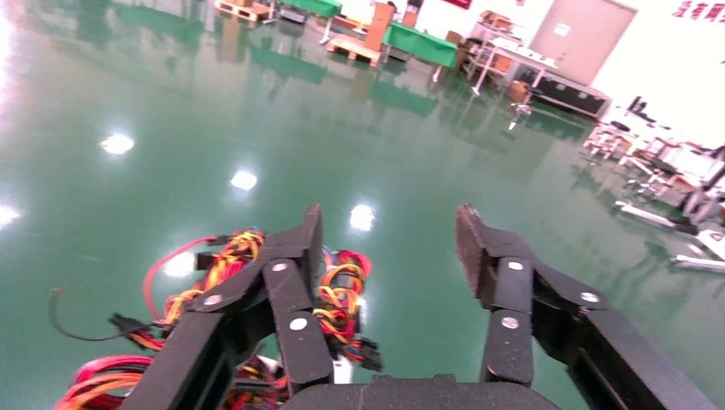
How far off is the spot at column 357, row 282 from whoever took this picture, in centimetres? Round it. ~36 cm
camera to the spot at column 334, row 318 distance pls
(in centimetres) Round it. ~30 cm
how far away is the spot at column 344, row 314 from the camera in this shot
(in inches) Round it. ~12 in
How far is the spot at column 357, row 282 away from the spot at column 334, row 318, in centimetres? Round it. ~7 cm
